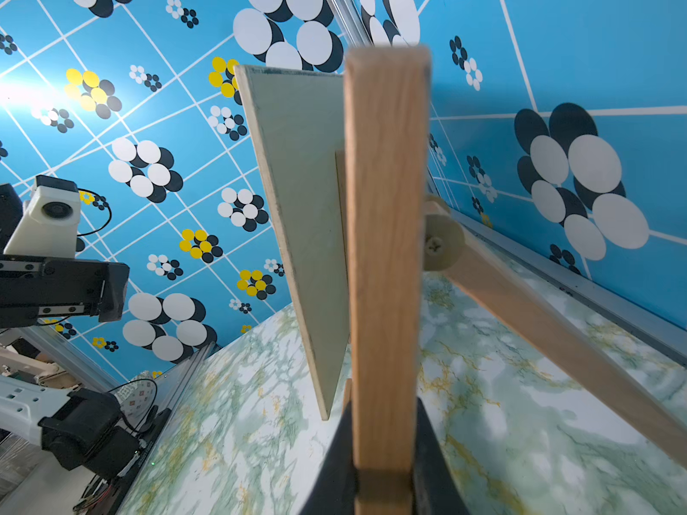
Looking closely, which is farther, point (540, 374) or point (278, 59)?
point (278, 59)

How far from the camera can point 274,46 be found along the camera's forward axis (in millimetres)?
616

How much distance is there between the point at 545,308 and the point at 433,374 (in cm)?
25.9

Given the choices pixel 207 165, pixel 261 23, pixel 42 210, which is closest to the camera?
pixel 42 210

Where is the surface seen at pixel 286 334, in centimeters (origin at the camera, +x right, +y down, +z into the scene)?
(-11.3, 14.8, 60.9)

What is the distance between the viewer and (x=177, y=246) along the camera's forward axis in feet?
2.470

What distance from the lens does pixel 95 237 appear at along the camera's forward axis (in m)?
0.741

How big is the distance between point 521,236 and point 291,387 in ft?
1.351

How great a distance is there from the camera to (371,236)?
0.174ft

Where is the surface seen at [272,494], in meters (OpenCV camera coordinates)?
(-0.077, 0.247, 0.336)

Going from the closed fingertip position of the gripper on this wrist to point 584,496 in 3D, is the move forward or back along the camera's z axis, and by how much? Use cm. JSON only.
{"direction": "forward", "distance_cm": 8.9}

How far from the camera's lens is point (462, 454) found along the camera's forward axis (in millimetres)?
251

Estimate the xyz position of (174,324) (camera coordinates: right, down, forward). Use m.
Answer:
(-0.449, 0.166, 0.825)

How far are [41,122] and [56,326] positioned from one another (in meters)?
0.466

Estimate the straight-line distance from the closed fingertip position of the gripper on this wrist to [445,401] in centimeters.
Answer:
24.4

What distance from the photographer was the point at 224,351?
736 mm

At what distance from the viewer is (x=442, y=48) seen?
360mm

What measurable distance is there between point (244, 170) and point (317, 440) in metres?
0.561

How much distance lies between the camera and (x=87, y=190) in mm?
703

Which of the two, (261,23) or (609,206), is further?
(261,23)

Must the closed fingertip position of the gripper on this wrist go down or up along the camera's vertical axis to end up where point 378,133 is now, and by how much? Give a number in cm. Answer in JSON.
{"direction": "up", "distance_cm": 6.9}

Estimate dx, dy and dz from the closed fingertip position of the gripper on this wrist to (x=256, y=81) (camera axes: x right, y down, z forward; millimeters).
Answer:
(-58, -142, 72)

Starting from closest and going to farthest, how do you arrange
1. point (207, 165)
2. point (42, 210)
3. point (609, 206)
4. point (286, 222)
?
1. point (286, 222)
2. point (609, 206)
3. point (42, 210)
4. point (207, 165)

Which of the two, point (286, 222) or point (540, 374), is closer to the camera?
point (286, 222)

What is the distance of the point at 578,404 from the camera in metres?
0.226

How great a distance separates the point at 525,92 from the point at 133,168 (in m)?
0.775

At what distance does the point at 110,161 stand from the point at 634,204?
90.0cm
